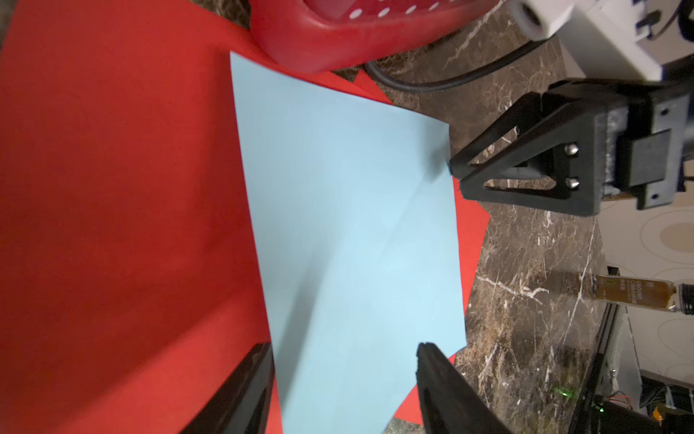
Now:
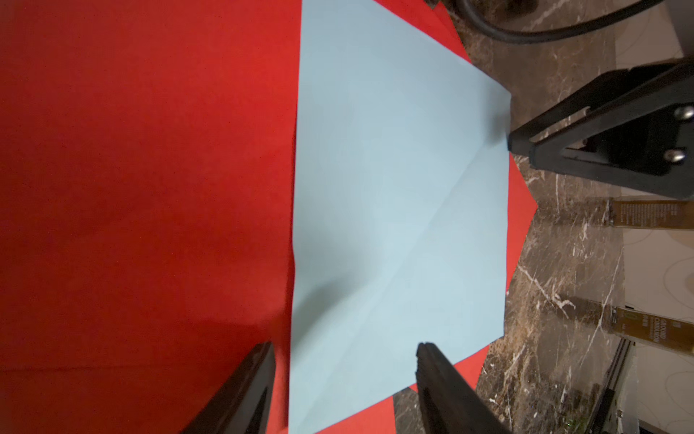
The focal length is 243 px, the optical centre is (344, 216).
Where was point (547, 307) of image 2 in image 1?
[516, 303]
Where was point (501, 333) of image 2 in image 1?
[465, 344]
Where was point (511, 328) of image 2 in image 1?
[479, 335]
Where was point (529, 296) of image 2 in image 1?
[494, 299]
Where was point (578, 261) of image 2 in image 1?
[545, 248]
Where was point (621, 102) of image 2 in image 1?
[523, 143]
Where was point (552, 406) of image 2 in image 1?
[536, 388]
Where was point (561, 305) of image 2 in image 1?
[532, 295]
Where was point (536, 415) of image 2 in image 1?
[519, 401]
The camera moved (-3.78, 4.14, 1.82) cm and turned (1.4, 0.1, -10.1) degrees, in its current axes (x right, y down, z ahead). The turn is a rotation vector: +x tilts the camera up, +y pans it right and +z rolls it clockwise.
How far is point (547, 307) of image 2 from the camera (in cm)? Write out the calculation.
Same point in image 1: (516, 303)
Lens distortion: small
Without the rotation = (516, 303) rotated by (-1.4, -0.1, 10.1) degrees = (499, 339)
Parallax in x = 499 - 547 = -48 px
Pixels from centre = 499 - 344 = 155 px
Depth = (focal length * move right - pixels from centre * move ahead) / parallax = (243 * (-3.78) - 155 * 1.82) / (-48) = (-918.54 - 282.1) / (-48) = -1200.64 / (-48) = 25.0 cm
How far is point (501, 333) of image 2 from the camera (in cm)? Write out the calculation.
Same point in image 1: (465, 344)
Lens distortion: small, but non-square pixels can throw off triangulation
Depth: about 20.0 cm
